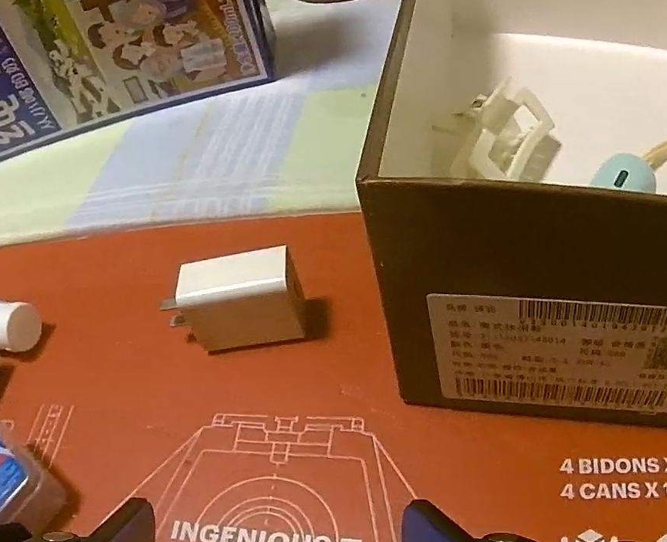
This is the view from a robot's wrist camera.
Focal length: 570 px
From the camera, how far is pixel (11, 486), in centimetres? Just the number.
20.3
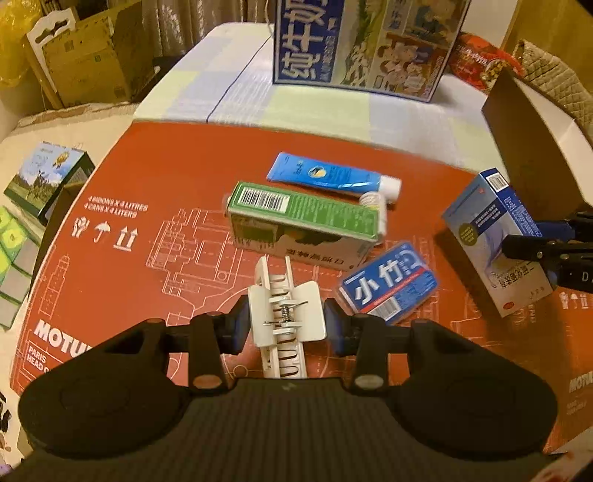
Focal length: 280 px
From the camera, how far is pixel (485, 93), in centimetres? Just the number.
47.4
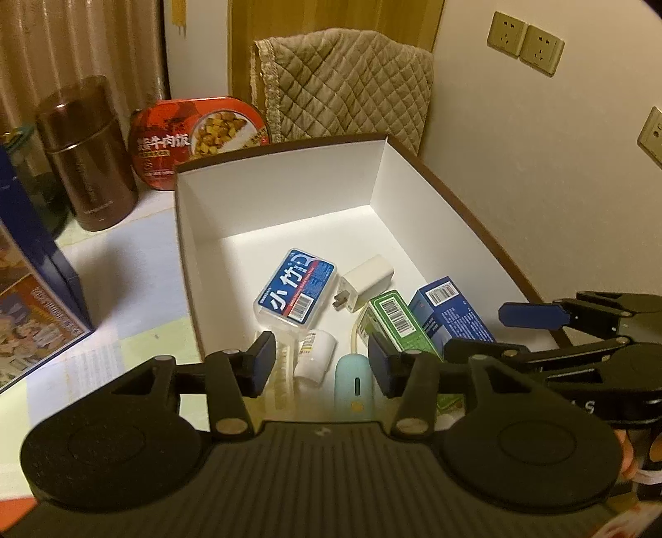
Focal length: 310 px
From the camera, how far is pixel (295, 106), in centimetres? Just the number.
47.4
